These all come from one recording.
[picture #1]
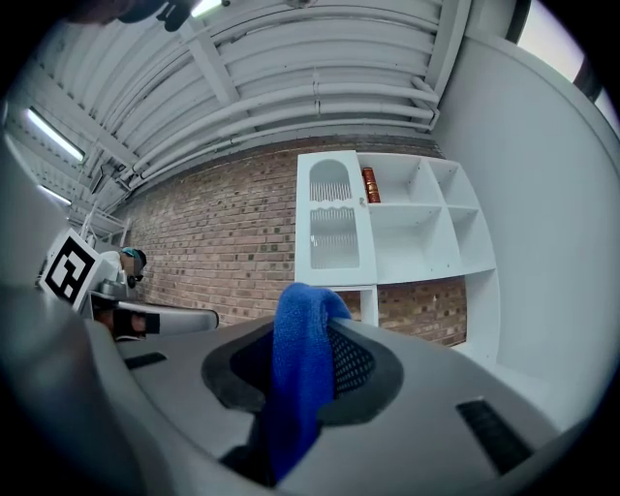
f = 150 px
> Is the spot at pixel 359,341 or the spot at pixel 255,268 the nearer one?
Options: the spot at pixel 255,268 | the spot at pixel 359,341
the spot at pixel 359,341
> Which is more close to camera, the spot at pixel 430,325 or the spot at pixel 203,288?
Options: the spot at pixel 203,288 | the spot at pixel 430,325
the spot at pixel 430,325
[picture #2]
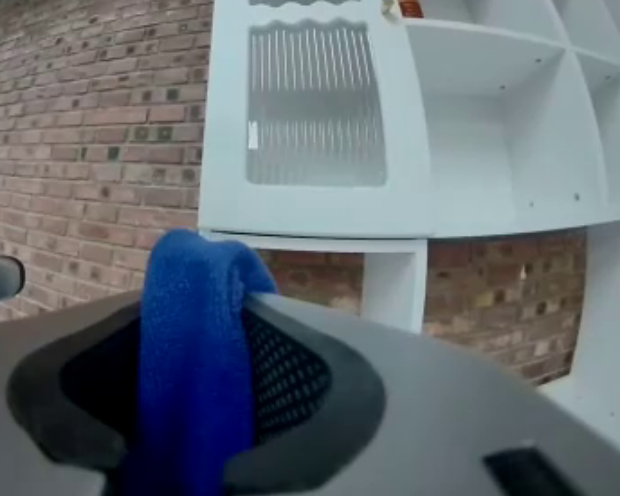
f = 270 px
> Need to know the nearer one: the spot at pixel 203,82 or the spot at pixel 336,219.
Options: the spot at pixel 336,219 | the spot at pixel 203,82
the spot at pixel 336,219
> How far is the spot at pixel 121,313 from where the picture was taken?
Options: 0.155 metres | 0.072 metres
0.072 metres
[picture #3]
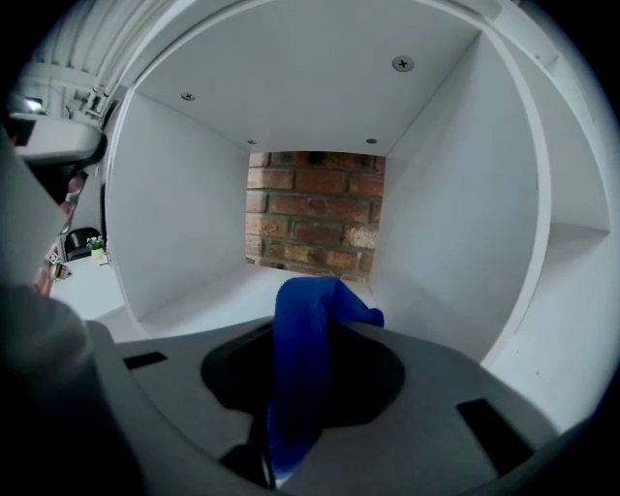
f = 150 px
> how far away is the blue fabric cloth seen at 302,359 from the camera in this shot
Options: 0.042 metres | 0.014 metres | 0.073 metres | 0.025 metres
0.073 metres
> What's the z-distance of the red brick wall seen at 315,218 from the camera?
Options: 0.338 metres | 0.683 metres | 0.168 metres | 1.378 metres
0.338 metres
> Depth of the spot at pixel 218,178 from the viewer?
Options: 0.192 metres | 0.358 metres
0.192 metres
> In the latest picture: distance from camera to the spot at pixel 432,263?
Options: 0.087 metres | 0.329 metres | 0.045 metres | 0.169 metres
0.087 metres
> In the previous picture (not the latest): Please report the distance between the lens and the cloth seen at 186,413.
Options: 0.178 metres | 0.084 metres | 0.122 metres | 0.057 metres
0.084 metres
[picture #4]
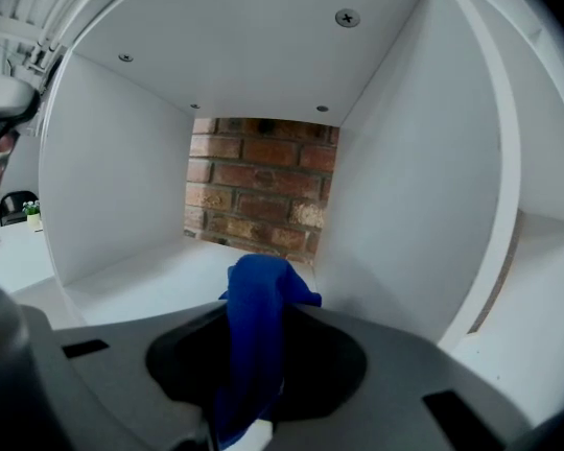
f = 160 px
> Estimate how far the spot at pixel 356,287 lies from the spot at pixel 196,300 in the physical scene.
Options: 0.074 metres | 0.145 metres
0.145 metres
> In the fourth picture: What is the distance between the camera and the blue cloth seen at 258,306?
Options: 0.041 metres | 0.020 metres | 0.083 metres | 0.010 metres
0.083 metres
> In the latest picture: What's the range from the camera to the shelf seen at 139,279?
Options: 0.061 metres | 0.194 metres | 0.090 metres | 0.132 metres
0.132 metres
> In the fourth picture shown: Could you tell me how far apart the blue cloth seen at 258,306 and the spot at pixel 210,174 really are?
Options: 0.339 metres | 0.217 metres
0.339 metres
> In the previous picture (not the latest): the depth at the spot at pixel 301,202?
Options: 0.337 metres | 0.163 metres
0.337 metres
